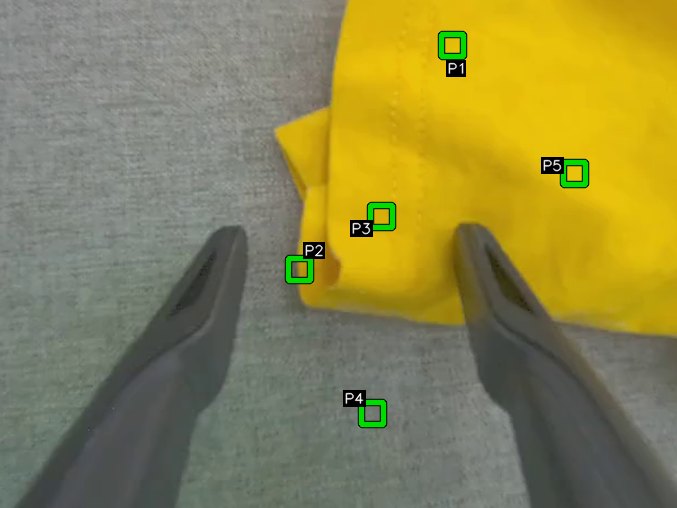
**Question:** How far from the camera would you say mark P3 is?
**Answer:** 10.8 cm.

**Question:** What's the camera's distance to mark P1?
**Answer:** 11.1 cm.

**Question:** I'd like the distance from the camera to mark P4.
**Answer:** 11.4 cm.

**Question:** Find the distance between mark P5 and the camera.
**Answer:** 10.9 cm.

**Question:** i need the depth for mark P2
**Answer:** 10.9 cm.

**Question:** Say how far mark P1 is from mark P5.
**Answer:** 3.6 cm.

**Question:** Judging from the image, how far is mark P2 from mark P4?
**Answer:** 3.3 cm.

